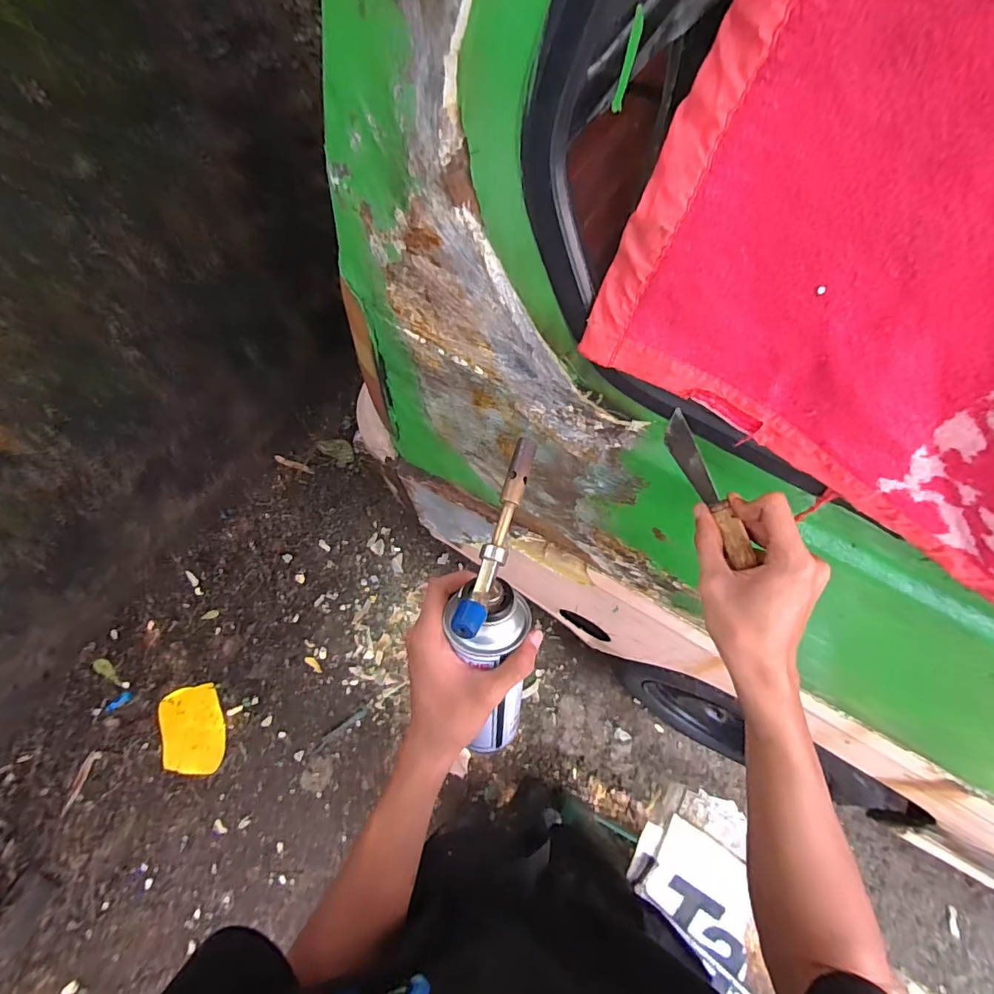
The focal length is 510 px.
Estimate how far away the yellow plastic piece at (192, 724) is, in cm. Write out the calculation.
Opposite edges: (192, 686), (192, 777)
Actual span: about 22.8 cm
Span in pixels = 777 - 686 = 91 px
Distance from the camera = focal length * actual span / span in pixels = 510 * 22.8 / 91 = 127.8 cm
